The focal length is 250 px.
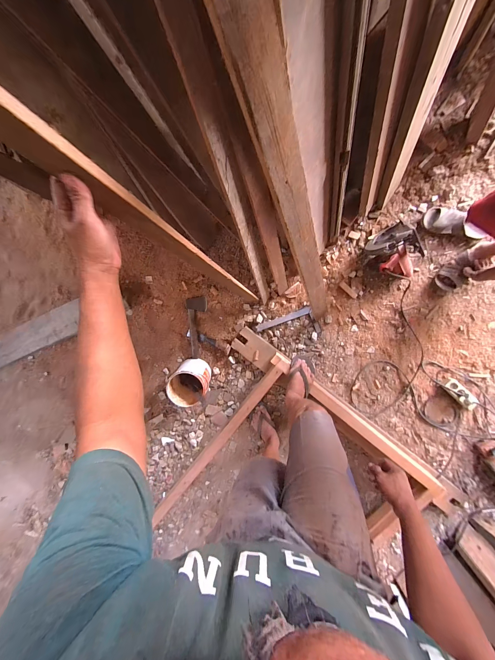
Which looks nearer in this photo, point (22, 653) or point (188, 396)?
point (22, 653)

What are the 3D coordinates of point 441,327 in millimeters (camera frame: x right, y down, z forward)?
(915, -14, 1178)

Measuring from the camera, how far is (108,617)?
173 mm

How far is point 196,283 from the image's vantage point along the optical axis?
4.058 feet

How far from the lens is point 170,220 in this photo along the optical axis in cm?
98.9

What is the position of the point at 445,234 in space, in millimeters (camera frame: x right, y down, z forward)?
(865, -415, 1090)

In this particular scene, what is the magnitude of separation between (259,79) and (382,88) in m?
0.50

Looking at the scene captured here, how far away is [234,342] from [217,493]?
846mm

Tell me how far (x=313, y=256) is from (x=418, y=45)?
0.49m

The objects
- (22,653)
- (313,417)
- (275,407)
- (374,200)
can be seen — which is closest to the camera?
(22,653)

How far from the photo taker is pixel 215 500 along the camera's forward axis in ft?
4.52

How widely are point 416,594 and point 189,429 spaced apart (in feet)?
3.65

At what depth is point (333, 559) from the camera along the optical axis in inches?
17.92

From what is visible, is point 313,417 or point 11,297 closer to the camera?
point 313,417

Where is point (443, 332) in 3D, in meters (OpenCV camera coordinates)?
(0.931, 0.014, 1.187)

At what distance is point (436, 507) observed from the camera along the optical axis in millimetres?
1226

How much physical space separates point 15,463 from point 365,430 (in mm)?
1989

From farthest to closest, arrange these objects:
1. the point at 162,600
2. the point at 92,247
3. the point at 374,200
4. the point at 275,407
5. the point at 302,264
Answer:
the point at 275,407 > the point at 374,200 > the point at 302,264 > the point at 92,247 > the point at 162,600

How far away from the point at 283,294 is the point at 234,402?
62.3 centimetres

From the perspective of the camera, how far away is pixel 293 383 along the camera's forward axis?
1.09 m

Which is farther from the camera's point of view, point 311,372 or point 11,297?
point 11,297

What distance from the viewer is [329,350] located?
125.8cm

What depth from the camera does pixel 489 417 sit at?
3.739ft
